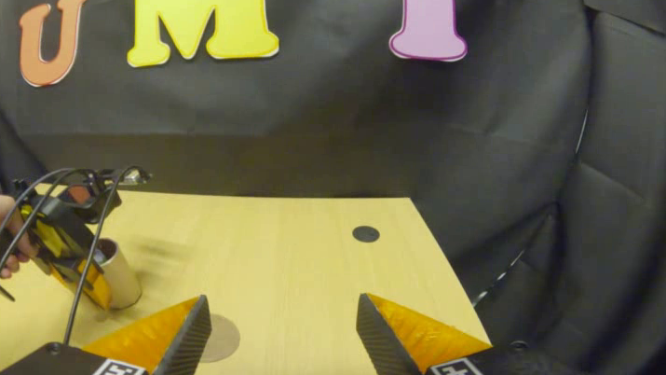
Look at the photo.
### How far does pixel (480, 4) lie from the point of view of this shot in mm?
About 437 mm

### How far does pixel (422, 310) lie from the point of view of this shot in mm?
About 411 mm

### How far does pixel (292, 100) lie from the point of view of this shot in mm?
About 562 mm

